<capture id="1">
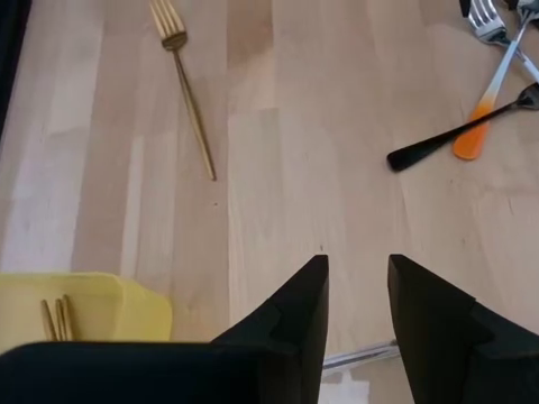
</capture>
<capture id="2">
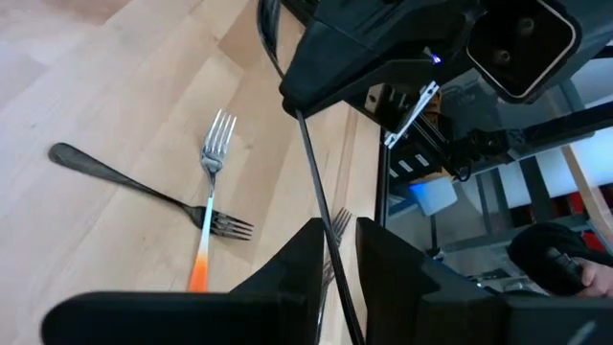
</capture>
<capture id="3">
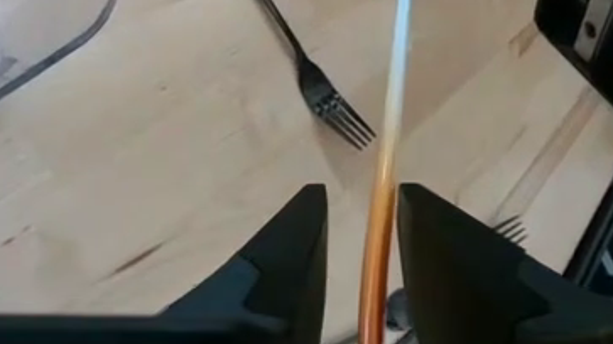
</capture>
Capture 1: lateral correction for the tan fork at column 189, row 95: left
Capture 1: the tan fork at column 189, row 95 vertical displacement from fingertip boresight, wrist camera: up by 0.037 metres
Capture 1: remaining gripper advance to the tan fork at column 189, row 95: 0.258 metres
